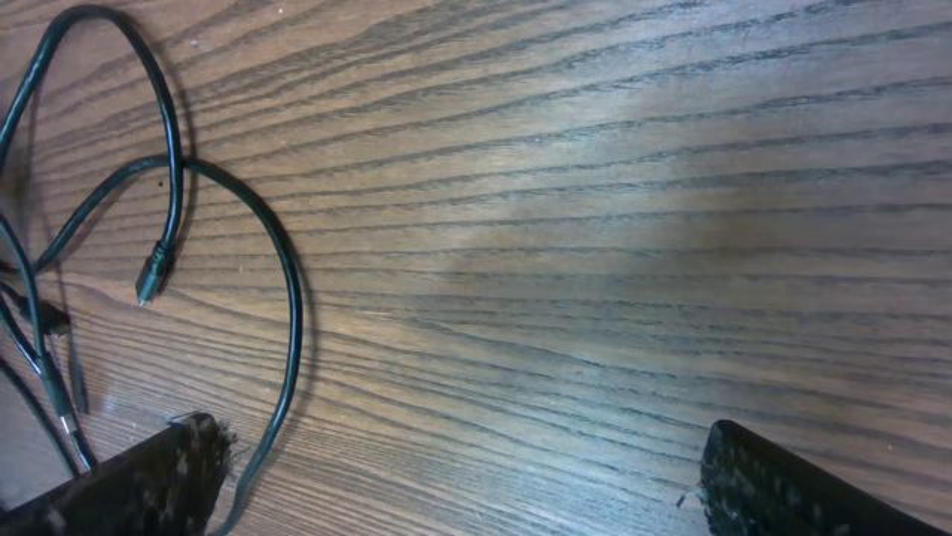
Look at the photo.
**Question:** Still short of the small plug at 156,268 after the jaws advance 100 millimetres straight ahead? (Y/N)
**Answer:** Y.

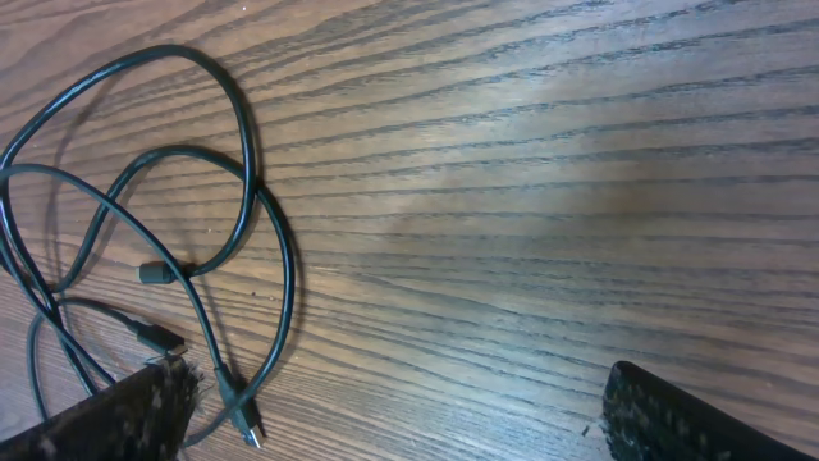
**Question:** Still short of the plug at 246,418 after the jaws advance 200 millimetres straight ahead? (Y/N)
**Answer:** N.

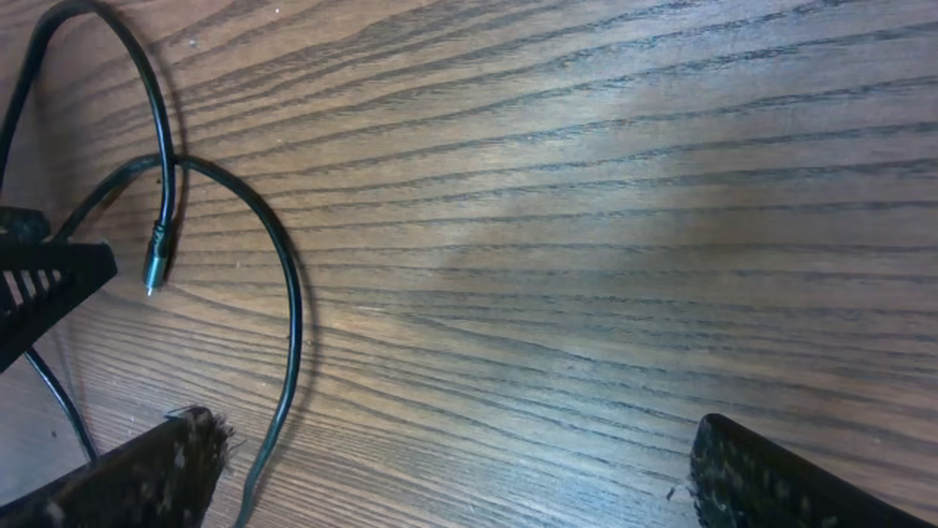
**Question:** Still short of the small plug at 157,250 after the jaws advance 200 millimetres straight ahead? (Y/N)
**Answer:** N.

